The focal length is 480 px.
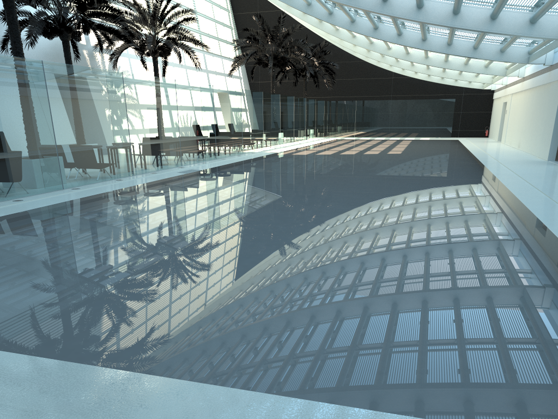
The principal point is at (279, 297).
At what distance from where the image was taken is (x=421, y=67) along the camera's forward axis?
29.1 m

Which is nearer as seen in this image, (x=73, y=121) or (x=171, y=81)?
(x=73, y=121)

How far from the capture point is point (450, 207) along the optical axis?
8.61 metres

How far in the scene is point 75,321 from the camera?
152 inches

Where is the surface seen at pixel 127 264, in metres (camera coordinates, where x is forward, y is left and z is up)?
(5.36, 1.71, 0.37)

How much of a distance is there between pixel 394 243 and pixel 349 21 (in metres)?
16.2

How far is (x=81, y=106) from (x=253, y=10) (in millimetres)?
31452

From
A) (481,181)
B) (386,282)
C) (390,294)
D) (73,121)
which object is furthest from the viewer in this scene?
(481,181)

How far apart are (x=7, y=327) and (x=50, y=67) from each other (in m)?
8.59

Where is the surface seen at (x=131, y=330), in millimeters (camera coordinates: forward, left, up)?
(3690, 1149, -255)

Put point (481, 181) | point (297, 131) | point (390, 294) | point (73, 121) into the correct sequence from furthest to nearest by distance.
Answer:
point (297, 131), point (481, 181), point (73, 121), point (390, 294)

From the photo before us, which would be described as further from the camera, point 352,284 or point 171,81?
point 171,81

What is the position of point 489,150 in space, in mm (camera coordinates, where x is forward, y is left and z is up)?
(21767, -9624, 6735)

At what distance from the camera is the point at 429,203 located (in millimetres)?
9016

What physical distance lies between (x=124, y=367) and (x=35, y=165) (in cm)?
860

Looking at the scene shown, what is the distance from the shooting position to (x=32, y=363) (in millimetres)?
3203

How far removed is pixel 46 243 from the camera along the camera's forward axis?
6.34 metres

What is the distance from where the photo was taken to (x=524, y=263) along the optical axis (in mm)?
5278

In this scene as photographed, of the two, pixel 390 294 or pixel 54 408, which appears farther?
pixel 390 294

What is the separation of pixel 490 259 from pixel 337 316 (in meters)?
2.55

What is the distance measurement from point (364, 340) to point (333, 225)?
4027mm

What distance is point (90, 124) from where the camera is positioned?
1147 cm

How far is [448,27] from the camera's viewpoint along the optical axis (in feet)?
42.0
